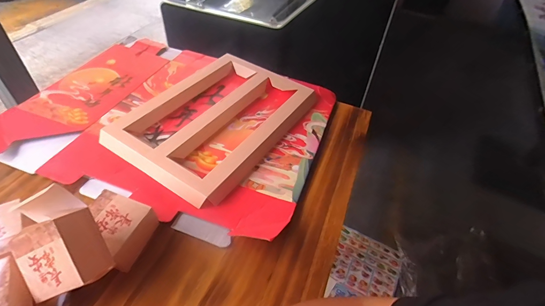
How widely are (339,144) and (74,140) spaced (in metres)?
0.538

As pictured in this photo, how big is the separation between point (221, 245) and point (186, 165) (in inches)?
6.99

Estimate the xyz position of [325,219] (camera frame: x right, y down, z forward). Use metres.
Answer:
(0.091, 0.115, 0.525)

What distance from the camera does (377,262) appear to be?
1.286 meters

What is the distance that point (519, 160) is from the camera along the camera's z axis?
1529 millimetres

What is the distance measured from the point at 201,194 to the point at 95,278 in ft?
0.617

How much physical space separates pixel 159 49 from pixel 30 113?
1.183 feet

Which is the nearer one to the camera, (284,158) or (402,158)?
(284,158)

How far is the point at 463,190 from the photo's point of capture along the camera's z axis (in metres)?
1.620

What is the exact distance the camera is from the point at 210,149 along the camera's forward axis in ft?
2.003

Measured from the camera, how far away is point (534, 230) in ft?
4.767

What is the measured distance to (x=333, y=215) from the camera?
1.744ft

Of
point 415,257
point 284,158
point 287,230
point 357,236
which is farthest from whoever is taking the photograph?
point 357,236

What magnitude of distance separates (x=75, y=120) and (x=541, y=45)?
1.468m

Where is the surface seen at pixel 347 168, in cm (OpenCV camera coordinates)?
(15.2, 3.2, 61.7)

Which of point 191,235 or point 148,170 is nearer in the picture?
point 191,235

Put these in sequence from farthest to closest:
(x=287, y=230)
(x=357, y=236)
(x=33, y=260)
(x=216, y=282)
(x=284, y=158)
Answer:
(x=357, y=236) > (x=284, y=158) > (x=287, y=230) > (x=216, y=282) > (x=33, y=260)

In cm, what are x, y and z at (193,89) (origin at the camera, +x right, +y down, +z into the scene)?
(-19.2, -15.4, 73.8)

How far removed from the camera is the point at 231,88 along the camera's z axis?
0.769 metres

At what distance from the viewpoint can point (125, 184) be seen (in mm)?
532

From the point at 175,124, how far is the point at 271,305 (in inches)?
16.41

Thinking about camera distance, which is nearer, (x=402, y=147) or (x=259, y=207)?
(x=259, y=207)

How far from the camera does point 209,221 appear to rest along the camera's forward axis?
49.6 cm
